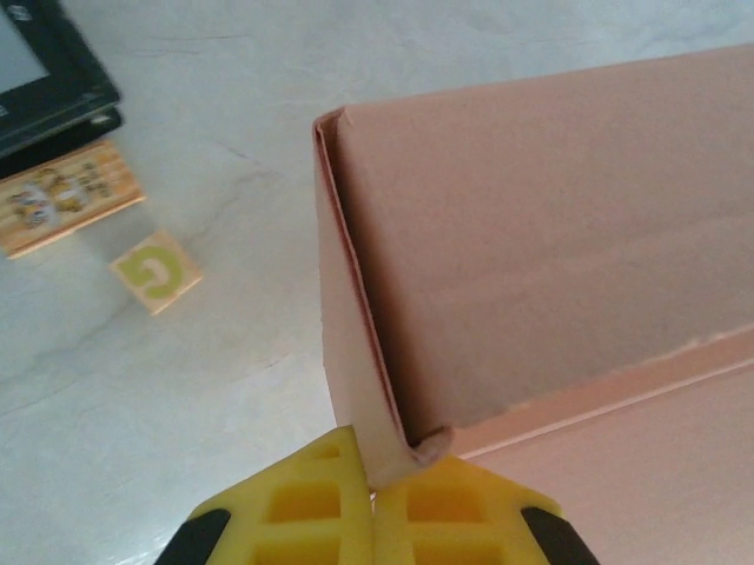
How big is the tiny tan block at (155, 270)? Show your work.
Actual size: about 3.0 cm
Edges: (131, 291), (183, 248)
Apparent size = sqrt((183 - 131)^2 + (291 - 248)^2) = 67 px
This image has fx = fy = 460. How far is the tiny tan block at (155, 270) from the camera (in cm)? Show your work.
Depth = focal length * actual size / apparent size = 460 * 3.0 / 67 = 20.6 cm
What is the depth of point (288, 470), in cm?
7.4
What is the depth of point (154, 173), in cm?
22.5
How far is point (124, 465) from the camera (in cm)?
22.7
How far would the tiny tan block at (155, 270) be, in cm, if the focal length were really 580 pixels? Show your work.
Depth = focal length * actual size / apparent size = 580 * 3.0 / 67 = 26.0 cm
